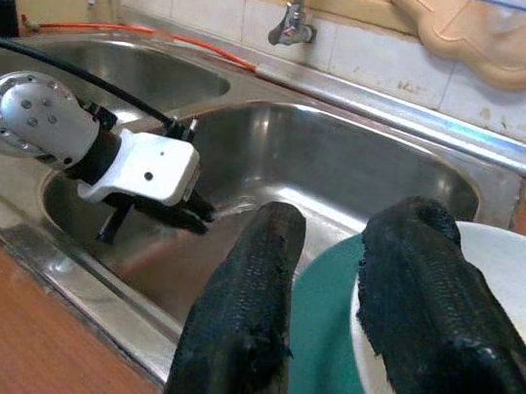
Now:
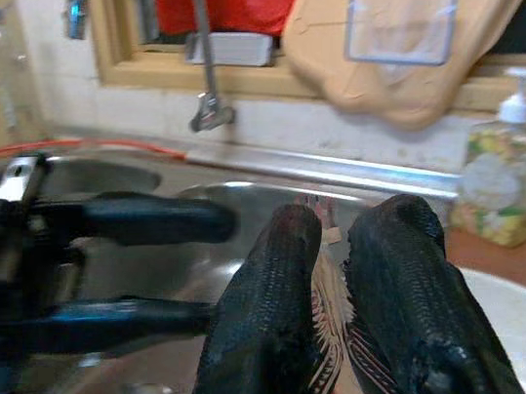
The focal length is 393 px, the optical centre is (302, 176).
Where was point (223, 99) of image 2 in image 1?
[307, 16]
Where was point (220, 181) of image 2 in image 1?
[287, 102]
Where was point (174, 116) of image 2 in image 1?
[251, 24]
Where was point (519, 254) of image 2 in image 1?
out of view
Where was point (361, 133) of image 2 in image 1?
[446, 81]
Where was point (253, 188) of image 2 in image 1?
[319, 115]
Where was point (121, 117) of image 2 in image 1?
[197, 15]
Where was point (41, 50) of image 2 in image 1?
out of view
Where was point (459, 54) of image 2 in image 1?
out of view
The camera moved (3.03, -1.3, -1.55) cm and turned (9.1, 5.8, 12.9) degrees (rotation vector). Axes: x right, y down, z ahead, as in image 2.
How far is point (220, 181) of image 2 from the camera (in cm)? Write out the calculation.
Same point in image 1: (287, 102)
Lens distortion: small
Corrected for the turn = (287, 102) rotated by (-9.1, -5.8, -12.9) degrees = (239, 174)
Disparity in x = 239 - 220 = 19 px
Pixels from centre = 239 - 302 = -63 px
Depth = (focal length * move right - pixels from centre * move ahead) / disparity = (393 * 3.03 - (-63) * (-1.55)) / 19 = (1190.79 - 97.65) / 19 = 1093.14 / 19 = 57.5 cm
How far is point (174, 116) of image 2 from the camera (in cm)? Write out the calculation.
Same point in image 1: (251, 24)
Lens distortion: small
Corrected for the turn = (251, 24) rotated by (-9.1, -5.8, -12.9) degrees = (188, 108)
Disparity in x = 188 - 174 = 14 px
Pixels from centre = 188 - 302 = -114 px
Depth = (focal length * move right - pixels from centre * move ahead) / disparity = (393 * 3.03 - (-114) * (-1.55)) / 14 = (1190.79 - 176.7) / 14 = 1014.09 / 14 = 72.4 cm
